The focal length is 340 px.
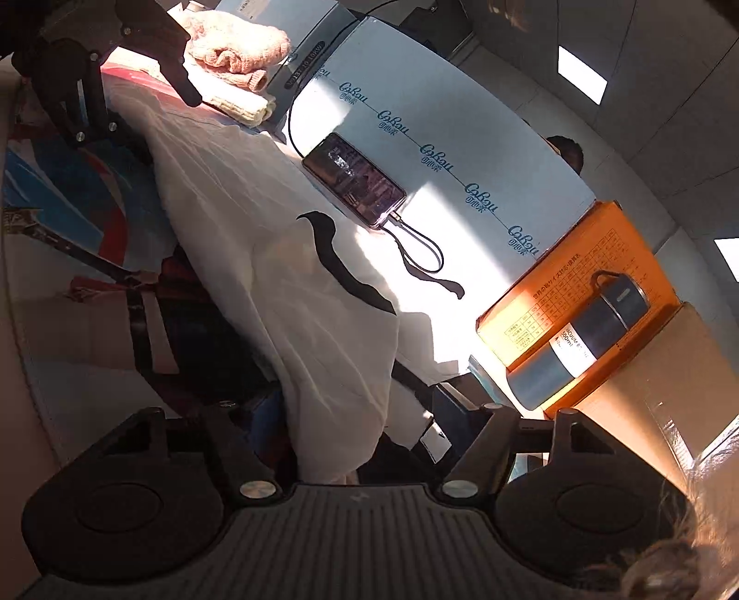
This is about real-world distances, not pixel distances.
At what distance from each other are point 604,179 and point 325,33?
386.7cm

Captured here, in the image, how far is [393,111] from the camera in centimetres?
45.6

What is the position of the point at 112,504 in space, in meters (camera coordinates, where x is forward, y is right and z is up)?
(0.042, -0.045, -0.036)

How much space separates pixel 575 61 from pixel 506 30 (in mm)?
922

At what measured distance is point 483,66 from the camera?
10.799ft

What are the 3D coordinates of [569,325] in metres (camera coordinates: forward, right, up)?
(0.394, 0.275, -0.027)

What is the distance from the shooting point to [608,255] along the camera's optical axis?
0.387 meters

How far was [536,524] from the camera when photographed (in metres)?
0.043

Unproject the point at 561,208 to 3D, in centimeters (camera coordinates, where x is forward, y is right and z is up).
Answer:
(40.8, 28.1, 13.5)

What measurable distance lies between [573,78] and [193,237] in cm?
379.3

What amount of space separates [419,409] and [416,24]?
62.3 cm

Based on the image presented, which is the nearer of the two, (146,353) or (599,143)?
(146,353)

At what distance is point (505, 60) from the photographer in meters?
3.171

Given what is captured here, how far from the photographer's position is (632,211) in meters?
2.858

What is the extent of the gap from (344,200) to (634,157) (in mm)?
3840

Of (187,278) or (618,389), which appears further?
(618,389)

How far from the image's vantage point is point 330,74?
469 mm

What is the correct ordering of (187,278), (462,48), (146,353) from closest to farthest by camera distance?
(146,353), (187,278), (462,48)

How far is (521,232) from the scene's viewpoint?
433mm

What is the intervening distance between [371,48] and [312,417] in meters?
0.546

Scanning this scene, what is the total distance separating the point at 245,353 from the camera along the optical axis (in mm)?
163

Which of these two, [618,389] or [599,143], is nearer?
[618,389]

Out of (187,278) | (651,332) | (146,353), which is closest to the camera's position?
(146,353)
